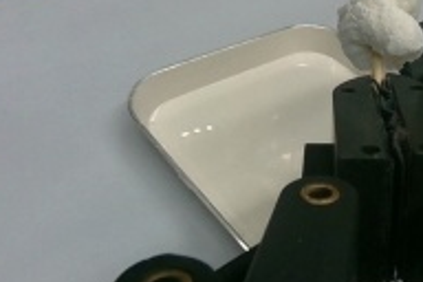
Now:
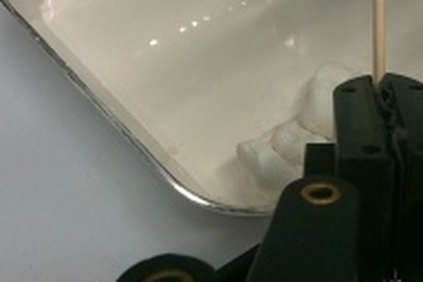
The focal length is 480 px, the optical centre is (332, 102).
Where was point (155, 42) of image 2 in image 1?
[229, 151]
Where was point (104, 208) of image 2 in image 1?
hidden
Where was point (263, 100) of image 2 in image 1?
hidden
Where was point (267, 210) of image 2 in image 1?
hidden
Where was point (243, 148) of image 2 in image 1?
hidden
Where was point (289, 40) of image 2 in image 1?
hidden
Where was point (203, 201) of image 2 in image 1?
hidden
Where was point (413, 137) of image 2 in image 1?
on the gripper
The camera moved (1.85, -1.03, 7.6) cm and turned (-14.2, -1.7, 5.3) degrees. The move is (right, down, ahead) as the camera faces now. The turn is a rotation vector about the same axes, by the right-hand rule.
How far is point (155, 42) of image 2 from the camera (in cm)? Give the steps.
Match in image 1: (229, 151)
Lens distortion: small
With the camera's turn undone = (229, 151) rotated by (14.2, 1.7, -5.3) degrees = (243, 40)
Disparity in x = 243 - 155 = 88 px
Pixels from centre = 243 - 332 = -89 px
Depth = (focal length · move right - pixels from centre · move ahead) / disparity = (480 · 1.85 - (-89) · 7.6) / 88 = (888 - (-676.4)) / 88 = 1564.4 / 88 = 17.8 cm
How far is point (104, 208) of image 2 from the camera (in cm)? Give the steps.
Match in image 1: hidden, so can't triangulate
Depth by eye ≈ 14.0 cm
